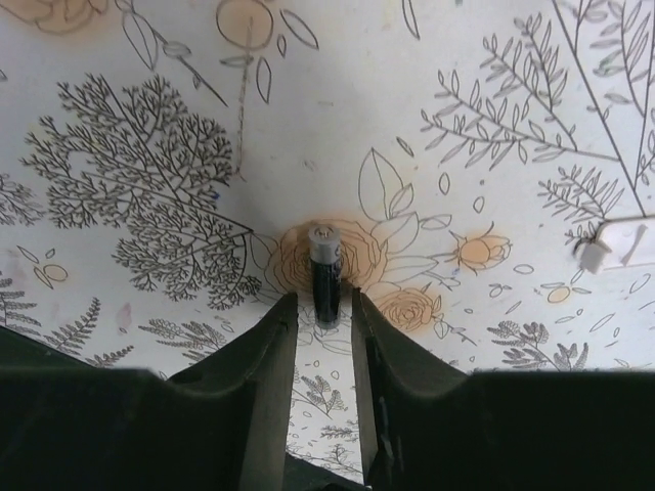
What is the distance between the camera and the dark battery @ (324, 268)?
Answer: Around 13.4 cm
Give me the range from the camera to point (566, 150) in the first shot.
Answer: Around 12.0 cm
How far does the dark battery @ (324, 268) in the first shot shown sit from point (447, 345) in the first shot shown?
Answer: Around 7.8 cm
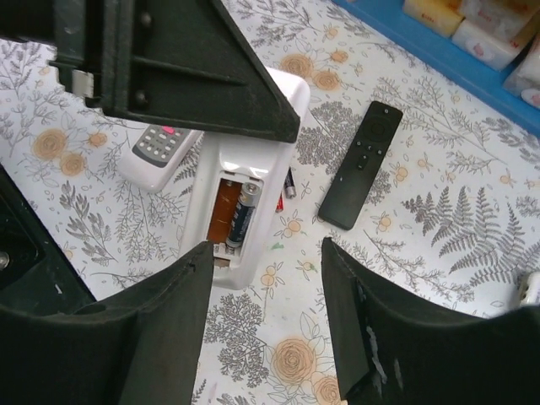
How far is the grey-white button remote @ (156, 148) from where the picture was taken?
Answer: Around 35.5 cm
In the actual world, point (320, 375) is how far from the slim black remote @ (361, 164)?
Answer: Around 20.8 cm
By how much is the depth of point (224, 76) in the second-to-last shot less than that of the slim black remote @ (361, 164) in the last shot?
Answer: 24.7 cm
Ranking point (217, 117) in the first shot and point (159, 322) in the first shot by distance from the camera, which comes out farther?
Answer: Point (159, 322) in the first shot
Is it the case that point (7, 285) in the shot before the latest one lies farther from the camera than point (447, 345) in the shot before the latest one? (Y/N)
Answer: N
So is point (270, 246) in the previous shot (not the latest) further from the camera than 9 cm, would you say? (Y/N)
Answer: Y
